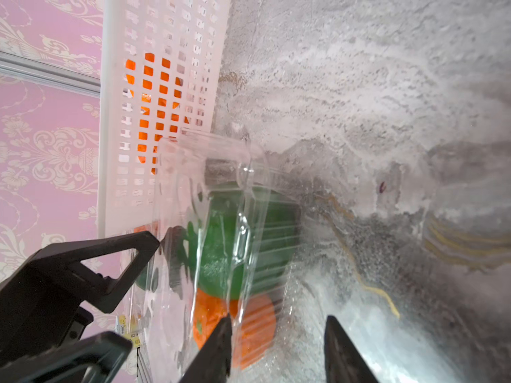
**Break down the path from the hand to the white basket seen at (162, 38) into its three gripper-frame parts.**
left 3.9 inches; up 4.5 inches; forward 6.7 inches

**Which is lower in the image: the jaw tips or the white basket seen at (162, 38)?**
the jaw tips

